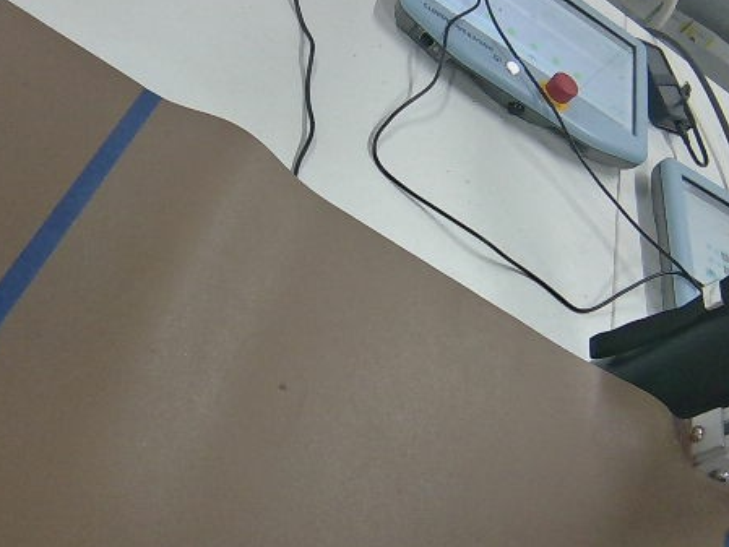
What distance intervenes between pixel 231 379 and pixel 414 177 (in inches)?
13.57

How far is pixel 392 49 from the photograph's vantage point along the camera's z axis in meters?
0.705

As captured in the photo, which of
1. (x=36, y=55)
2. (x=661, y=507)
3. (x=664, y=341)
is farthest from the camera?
(x=664, y=341)

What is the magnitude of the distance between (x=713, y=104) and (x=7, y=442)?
3.147 feet

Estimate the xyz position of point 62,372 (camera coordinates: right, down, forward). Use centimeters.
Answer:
(-11.9, 3.9, 29.0)

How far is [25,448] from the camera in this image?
269 millimetres

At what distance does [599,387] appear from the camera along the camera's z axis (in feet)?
1.484

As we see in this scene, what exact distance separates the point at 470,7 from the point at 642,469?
19.30 inches

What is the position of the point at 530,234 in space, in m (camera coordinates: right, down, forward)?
(0.145, -0.034, 0.674)

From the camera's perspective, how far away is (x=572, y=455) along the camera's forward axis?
0.414 metres

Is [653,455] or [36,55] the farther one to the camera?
[653,455]

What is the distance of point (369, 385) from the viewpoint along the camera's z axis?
0.366m

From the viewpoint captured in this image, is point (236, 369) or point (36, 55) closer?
point (236, 369)

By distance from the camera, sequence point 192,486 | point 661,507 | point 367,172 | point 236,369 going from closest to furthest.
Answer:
point 192,486, point 236,369, point 661,507, point 367,172

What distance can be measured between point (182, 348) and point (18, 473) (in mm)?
84

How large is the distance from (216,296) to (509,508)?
176mm

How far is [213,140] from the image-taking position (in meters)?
0.389

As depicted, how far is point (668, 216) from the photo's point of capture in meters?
0.758

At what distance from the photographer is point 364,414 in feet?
1.169

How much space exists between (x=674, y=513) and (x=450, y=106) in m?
0.410

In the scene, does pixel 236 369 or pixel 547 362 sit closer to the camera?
pixel 236 369

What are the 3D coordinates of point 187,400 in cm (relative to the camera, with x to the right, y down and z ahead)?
(-7.4, 5.3, 31.3)

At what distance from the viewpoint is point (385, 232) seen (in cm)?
58.3
